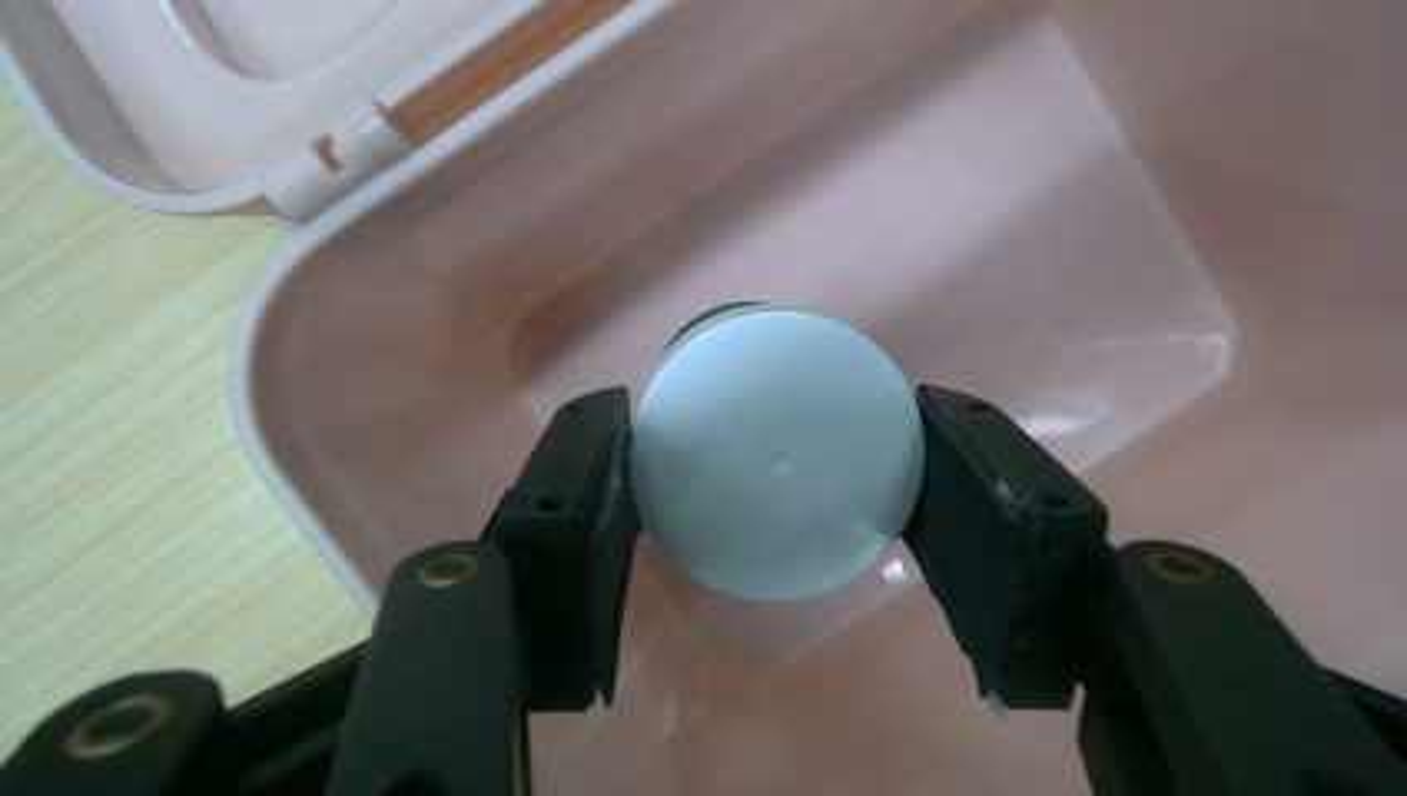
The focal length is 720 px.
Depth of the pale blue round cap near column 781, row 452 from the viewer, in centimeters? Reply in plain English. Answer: From where the picture was taken, the pale blue round cap near column 781, row 452 is about 9.4 cm away.
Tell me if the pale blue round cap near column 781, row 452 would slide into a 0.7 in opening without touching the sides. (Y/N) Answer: N
